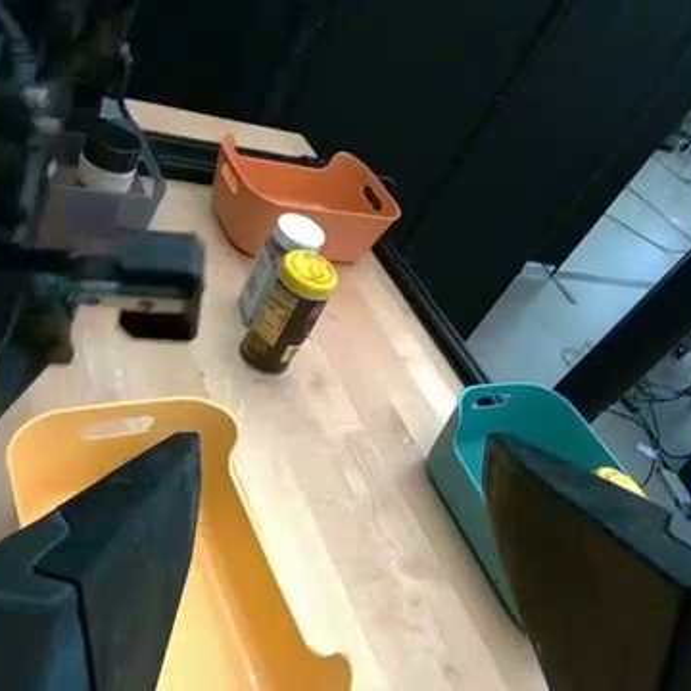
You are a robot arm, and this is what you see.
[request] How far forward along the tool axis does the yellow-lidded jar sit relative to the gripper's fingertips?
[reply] 38.9 cm
